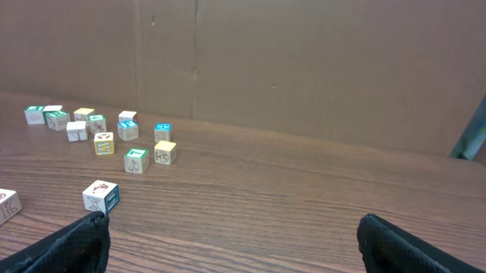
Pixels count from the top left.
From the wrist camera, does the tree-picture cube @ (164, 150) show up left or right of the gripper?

Left

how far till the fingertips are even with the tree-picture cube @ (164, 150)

30.9 cm

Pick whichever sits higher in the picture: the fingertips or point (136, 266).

The fingertips

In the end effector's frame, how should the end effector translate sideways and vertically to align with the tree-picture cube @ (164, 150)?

13.6 cm to the left, 13.2 cm down

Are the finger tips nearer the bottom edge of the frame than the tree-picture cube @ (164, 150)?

Yes

